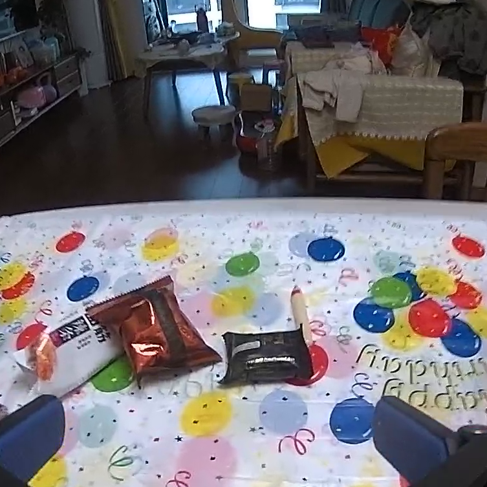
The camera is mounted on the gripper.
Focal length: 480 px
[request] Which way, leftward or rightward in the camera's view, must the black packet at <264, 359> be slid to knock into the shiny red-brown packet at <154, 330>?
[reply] Leftward
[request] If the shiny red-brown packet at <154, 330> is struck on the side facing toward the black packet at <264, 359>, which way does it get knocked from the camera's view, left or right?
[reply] Left
